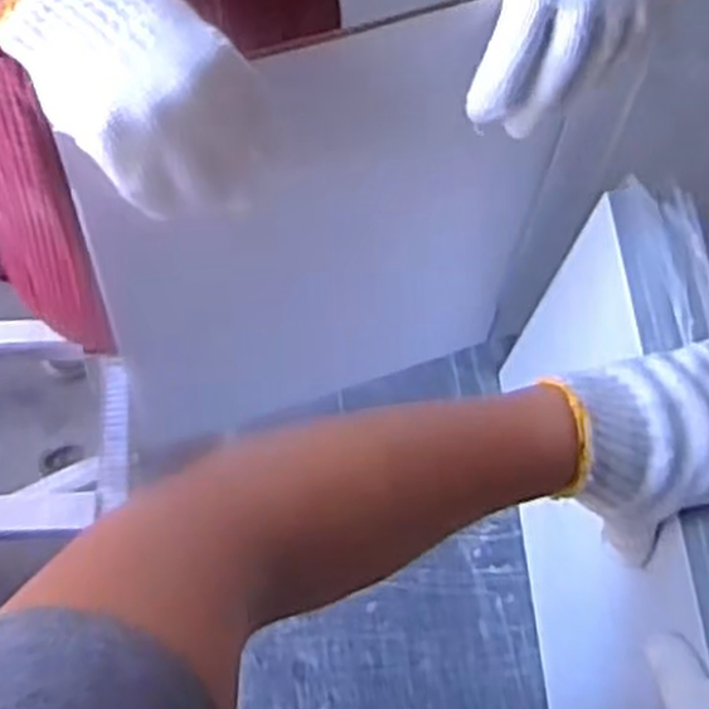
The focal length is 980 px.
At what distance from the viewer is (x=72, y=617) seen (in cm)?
27.8

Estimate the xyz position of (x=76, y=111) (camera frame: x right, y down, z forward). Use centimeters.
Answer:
(-12.7, -11.1, 43.7)

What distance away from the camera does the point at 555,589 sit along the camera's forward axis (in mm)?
821

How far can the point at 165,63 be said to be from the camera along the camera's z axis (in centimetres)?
43.3

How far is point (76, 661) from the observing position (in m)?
0.26

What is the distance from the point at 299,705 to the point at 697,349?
0.42 meters

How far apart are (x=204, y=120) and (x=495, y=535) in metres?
0.50

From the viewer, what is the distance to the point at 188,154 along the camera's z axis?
1.488 feet

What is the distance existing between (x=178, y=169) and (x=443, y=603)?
1.585ft

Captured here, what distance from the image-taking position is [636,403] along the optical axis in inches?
20.22

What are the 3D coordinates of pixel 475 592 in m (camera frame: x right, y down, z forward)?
(0.097, 0.193, 0.819)

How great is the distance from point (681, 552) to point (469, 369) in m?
0.37

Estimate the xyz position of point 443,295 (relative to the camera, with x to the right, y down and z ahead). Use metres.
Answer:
(0.079, -0.053, 0.878)

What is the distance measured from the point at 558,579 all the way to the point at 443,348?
0.22 metres

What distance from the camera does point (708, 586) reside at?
52.7 centimetres

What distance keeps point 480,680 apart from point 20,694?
60.2 cm

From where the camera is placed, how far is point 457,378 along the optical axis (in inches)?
35.06

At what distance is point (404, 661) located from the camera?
795mm
